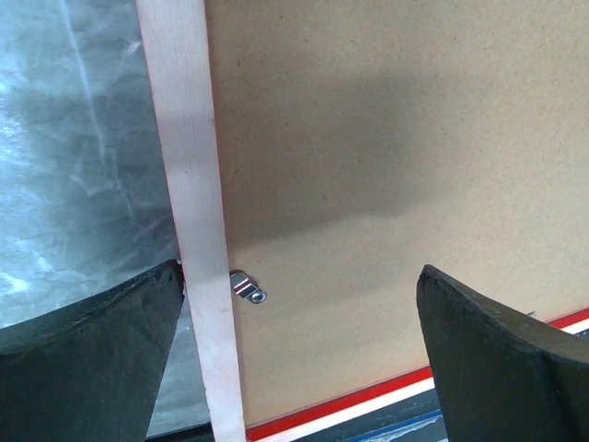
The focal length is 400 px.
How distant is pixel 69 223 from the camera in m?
0.14

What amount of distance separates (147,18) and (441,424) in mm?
381

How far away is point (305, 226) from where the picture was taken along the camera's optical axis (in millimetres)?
170

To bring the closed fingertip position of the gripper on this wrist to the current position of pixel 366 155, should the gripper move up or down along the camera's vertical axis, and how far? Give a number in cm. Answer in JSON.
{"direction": "up", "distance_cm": 4.5}

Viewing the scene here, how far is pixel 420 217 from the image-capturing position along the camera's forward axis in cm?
19.1

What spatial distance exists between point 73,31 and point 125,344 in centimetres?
8.4

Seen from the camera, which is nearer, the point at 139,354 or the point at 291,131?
the point at 139,354

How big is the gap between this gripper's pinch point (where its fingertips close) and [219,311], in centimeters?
4.4

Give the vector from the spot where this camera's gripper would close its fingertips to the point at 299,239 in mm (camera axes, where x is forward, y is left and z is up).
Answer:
(24, 0, 10)

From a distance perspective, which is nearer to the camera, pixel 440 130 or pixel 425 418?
pixel 440 130

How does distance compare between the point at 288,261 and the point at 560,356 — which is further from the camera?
the point at 288,261

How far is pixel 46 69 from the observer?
0.365 ft

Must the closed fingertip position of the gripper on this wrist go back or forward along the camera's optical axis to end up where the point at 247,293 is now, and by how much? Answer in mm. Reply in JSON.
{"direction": "forward", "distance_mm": 29}

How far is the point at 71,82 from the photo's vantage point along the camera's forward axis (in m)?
0.12

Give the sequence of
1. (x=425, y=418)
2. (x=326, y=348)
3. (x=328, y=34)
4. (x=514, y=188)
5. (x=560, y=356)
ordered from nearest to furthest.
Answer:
(x=560, y=356) < (x=328, y=34) < (x=514, y=188) < (x=326, y=348) < (x=425, y=418)

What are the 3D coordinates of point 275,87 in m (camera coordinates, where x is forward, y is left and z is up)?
(0.131, 0.006, 0.044)

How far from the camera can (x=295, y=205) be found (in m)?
0.16

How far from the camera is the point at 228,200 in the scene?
14.9cm

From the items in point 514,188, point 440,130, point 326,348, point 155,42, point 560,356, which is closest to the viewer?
point 560,356

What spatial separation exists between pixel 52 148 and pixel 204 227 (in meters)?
0.05

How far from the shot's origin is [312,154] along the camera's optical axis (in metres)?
0.15

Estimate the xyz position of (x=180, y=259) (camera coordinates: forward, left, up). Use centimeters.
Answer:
(16.1, 4.5, -1.5)

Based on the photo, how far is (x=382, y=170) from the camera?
0.17 metres

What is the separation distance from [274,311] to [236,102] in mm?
105

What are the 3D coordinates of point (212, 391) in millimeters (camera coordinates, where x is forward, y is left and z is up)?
(201, 41, -86)

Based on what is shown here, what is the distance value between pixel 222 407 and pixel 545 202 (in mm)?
213

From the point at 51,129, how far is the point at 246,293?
9.7 centimetres
